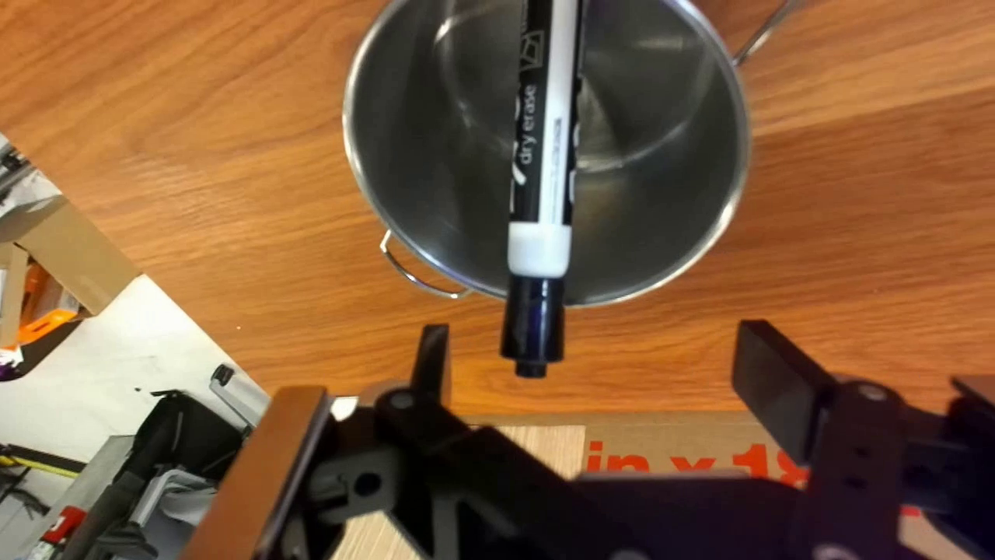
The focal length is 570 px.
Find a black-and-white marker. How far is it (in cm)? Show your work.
Pixel: (541, 187)
Opposite edges: (510, 186), (573, 190)
Size in the image = √((573 − 510)² + (190 − 186)²) = 63 px
True size ≈ 1.6 cm
Depth = focal length × true size / size in the image = 570 × 1.6 / 63 = 14.5 cm
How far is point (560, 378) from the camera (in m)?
0.31
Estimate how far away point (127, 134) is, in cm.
26.6
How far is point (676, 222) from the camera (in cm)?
15.8
